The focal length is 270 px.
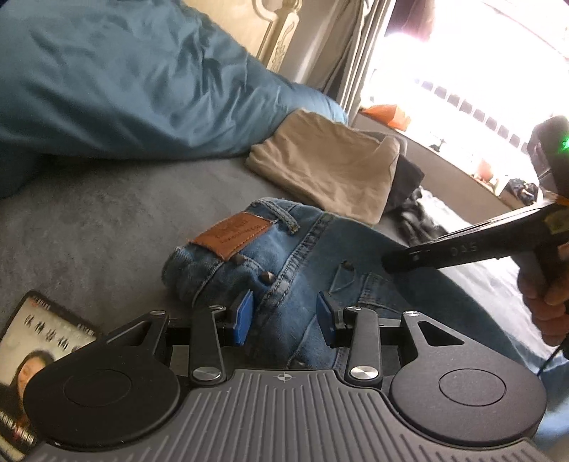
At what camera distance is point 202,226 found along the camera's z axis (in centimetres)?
26.1

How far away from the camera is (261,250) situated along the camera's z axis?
178mm

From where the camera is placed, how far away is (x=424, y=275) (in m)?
0.18

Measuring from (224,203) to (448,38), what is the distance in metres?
2.39

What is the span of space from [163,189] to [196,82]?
0.17 metres

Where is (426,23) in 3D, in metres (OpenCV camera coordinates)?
(0.982, -1.439, 1.216)

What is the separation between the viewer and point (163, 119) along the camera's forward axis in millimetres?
280

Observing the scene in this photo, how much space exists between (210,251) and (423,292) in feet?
0.51

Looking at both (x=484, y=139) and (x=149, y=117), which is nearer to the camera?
(x=149, y=117)

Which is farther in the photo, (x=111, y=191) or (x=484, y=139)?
(x=484, y=139)

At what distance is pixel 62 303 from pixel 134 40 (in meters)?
0.29

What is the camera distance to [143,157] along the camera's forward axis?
0.950ft

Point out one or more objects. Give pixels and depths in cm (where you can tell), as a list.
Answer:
- blue duvet [125,78]: 21.6 cm
- grey bed sheet [107,220]: 21.3 cm
- lit phone [36,352]

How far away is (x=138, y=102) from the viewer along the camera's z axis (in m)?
0.24

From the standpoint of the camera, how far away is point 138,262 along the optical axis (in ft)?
0.64

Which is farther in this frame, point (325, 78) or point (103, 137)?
point (325, 78)

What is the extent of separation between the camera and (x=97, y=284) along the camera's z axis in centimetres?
16.0

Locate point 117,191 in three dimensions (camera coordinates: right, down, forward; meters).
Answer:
(-0.187, -0.043, 0.250)
